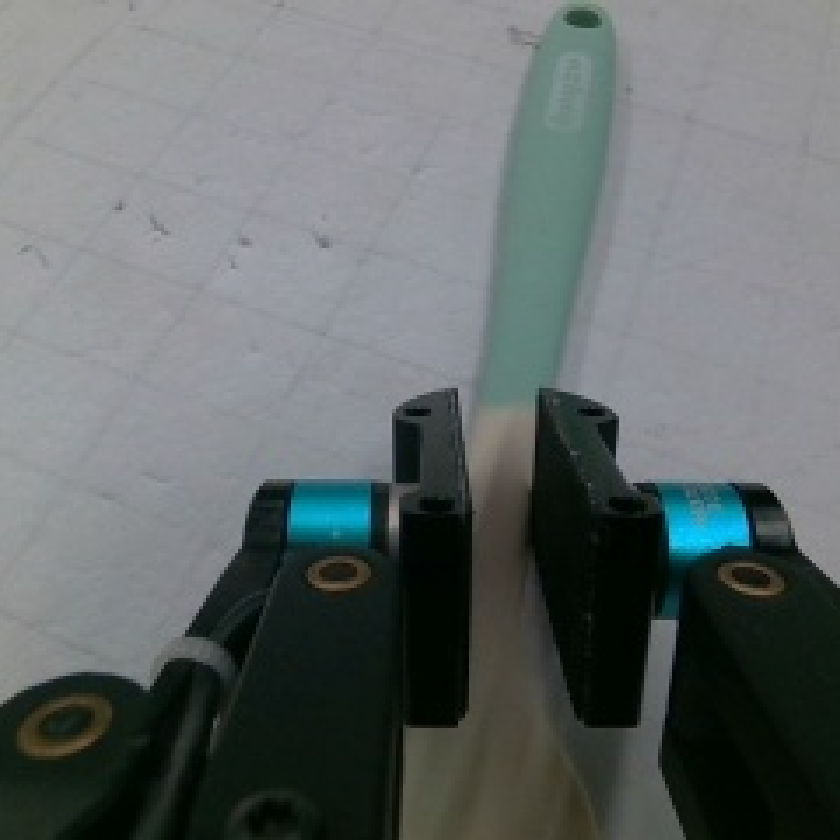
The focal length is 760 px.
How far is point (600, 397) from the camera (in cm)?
12.2
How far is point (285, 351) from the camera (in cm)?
12.6
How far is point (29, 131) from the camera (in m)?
0.149
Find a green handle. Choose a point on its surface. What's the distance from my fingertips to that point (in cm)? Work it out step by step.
Where the fingertips would meet: at (493, 461), depth ~ 11.2 cm
Green handle: at (561, 134), depth ~ 14.9 cm
Ahead = object depth - fingertip depth = 14.9 - 11.2 = 3.7 cm
Right of the fingertips ~ 1.7 cm
Down from the fingertips ~ -6.2 cm
Total distance = sqrt(ahead**2 + right**2 + down**2) = sqrt(3.7**2 + 1.7**2 + (-6.2)**2) = 7.4 cm
